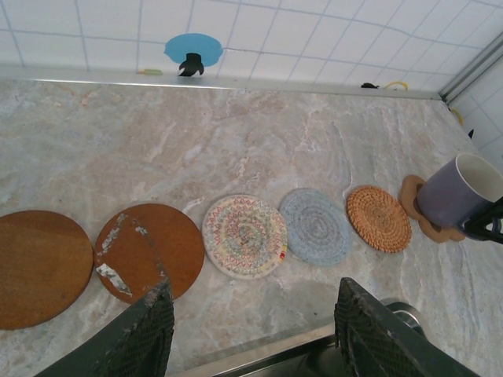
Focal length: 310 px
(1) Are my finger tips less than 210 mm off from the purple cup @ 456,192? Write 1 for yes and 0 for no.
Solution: 0
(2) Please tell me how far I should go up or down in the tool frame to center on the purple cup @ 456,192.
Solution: 123 mm down
